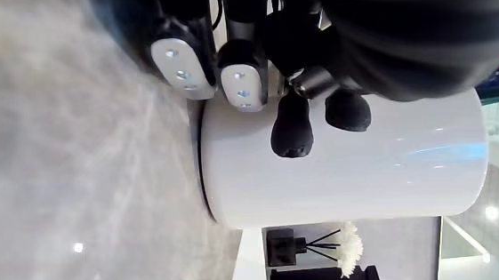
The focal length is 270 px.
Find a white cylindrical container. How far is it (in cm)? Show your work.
Pixel: (418, 163)
Edges: (202, 163), (486, 155)
Apparent size = sqrt((486 - 202)^2 + (163 - 155)^2) = 284 px
Real size: about 14.0 cm
Depth = focal length * real size / apparent size = 270 * 14.0 / 284 = 13.3 cm
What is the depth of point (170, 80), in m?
0.099
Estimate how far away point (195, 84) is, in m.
0.104
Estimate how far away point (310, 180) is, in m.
0.133
